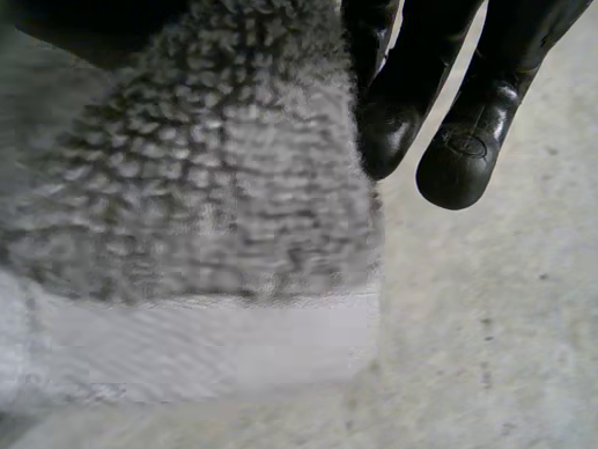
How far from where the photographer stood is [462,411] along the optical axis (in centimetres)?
61.3

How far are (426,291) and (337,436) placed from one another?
0.725 feet

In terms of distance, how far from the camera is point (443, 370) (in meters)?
0.615

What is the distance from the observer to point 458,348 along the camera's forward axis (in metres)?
0.626

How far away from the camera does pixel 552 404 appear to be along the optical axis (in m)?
0.653

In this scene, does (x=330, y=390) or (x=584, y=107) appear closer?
(x=330, y=390)

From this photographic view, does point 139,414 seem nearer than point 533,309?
Yes

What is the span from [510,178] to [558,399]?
33.2cm

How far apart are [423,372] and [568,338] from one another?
252mm

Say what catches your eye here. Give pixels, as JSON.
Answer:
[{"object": "towel", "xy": [207, 205]}]

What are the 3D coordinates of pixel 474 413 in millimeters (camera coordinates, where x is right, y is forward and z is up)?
(239, 618, -257)

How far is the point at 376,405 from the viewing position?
582mm

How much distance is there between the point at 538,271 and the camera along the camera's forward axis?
26.88 inches

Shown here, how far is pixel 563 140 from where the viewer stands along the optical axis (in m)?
0.737

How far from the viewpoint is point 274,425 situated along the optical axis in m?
0.543

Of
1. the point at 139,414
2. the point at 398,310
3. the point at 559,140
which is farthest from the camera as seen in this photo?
the point at 559,140

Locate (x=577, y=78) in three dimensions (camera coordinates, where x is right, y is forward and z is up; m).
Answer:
(0.483, 0.769, 0.254)

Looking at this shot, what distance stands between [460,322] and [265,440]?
11.98 inches
